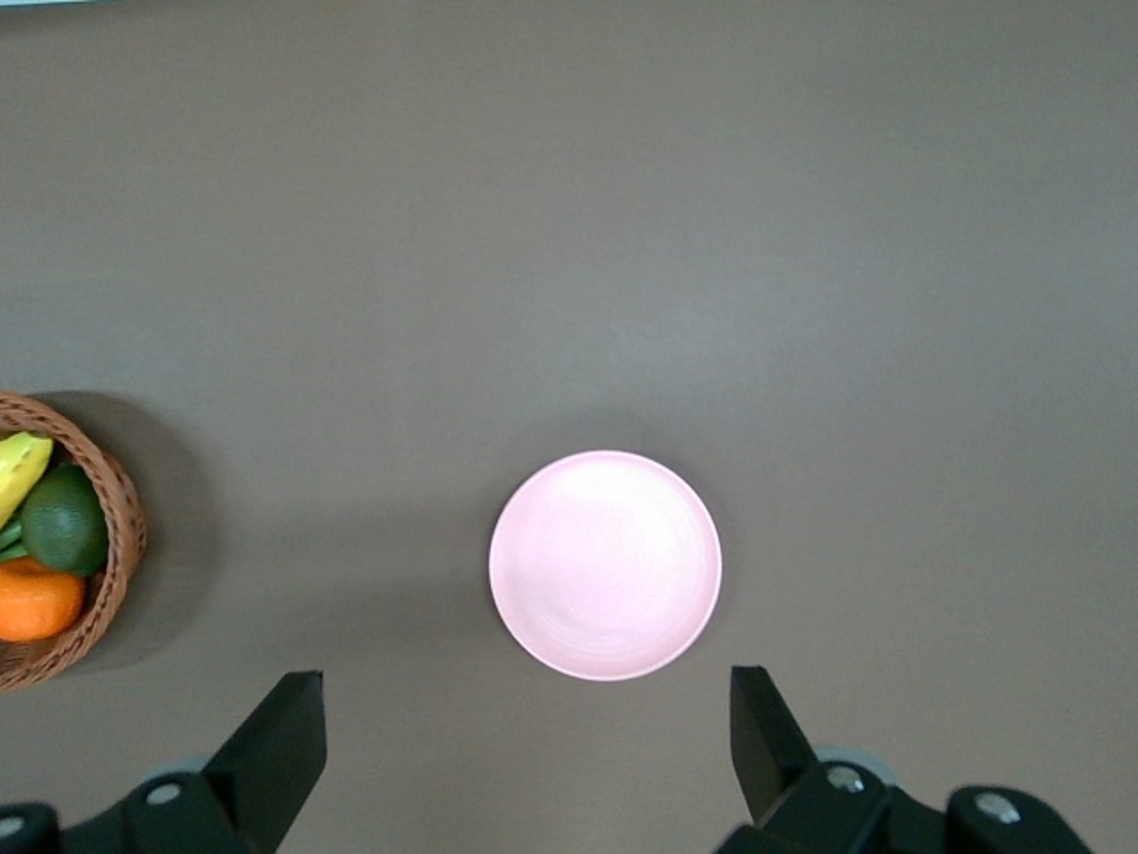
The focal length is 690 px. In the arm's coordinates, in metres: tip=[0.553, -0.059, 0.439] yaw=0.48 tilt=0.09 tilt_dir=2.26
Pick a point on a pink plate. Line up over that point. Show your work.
Pink plate: at (607, 561)
Spot straight below the gripper: (566, 485)
Gap right in the image ≈ 0.035 m
Gap up in the image ≈ -0.067 m
Image right, in the arm's axes = (cos(yaw), sin(yaw)) = (cos(0.48), sin(0.48)) = (0.887, 0.462)
Image up, in the arm's axes = (-sin(yaw), cos(yaw)) = (-0.462, 0.887)
Move = gap right × image right + gap up × image up = 0.035 × (0.887, 0.462) + (-0.067) × (-0.462, 0.887) = (0.062, -0.043) m
Target = tip + move = (0.553, -0.059) + (0.062, -0.043) = (0.615, -0.102) m
Distance to move = √(0.062² + (-0.043)²) = 0.075 m
Lined up before moving (within 0.02 m)? 0.075 ≥ 0.02, so no
